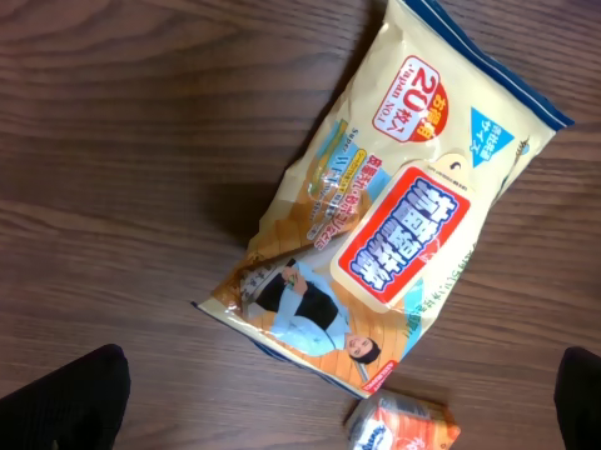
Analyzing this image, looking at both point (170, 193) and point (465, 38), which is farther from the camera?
point (170, 193)

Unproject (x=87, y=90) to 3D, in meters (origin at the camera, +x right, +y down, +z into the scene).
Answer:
(-0.117, -0.074, 0.233)

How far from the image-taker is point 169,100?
0.235 m

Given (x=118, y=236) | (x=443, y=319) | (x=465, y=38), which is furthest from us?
(x=443, y=319)

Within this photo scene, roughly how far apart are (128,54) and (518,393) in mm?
368

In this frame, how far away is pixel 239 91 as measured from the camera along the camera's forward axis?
0.767ft

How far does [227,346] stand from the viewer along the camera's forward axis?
295 mm

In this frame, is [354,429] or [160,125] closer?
[160,125]

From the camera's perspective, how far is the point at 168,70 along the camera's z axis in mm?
230

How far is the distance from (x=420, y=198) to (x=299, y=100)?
89 millimetres

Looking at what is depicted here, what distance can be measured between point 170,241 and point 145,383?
115mm

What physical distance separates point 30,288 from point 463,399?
0.325 meters

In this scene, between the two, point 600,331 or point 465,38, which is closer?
point 465,38

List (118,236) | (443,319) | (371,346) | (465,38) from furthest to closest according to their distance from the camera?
(443,319)
(118,236)
(371,346)
(465,38)

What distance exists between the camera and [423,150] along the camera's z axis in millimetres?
204

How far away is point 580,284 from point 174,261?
28.9cm

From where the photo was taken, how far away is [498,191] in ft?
0.730

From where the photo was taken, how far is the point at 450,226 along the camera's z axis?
0.216 m

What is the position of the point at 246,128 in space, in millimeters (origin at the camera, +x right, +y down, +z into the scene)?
(-31, -57, 241)

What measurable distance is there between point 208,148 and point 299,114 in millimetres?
57

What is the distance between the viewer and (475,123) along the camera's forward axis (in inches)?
8.01

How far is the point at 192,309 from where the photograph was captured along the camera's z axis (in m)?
0.283

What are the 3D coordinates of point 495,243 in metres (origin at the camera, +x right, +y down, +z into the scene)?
(0.134, 0.013, 0.269)
